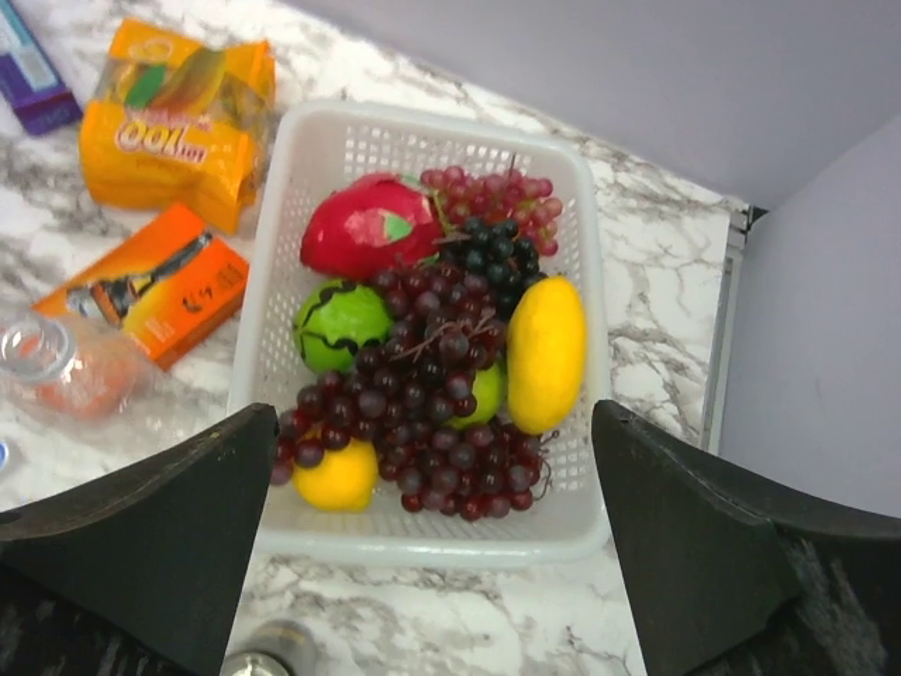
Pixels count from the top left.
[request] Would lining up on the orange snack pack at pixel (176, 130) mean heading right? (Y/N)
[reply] N
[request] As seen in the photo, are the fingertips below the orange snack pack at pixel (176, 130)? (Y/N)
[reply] Y.
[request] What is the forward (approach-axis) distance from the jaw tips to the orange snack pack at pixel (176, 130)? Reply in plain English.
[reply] Looks like 343 mm.
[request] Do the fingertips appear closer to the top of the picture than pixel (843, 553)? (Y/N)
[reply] Y.
